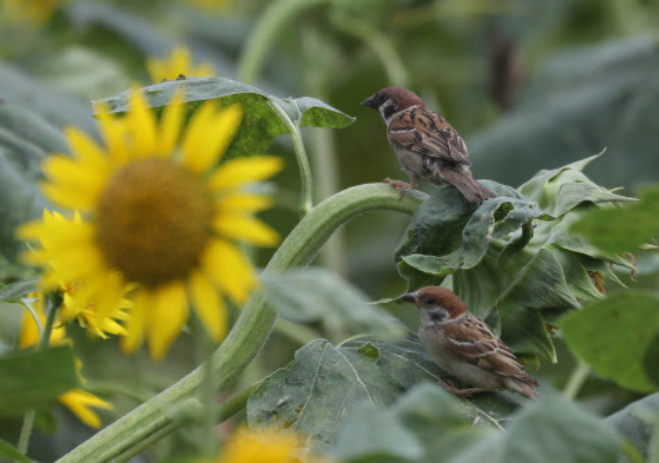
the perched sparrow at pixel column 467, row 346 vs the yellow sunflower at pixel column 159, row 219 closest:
the yellow sunflower
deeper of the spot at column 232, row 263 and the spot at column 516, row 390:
the spot at column 516, row 390
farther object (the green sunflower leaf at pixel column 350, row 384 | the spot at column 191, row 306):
the green sunflower leaf at pixel column 350, row 384
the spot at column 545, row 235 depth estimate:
128 cm
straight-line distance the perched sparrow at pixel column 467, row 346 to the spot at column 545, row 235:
13 cm
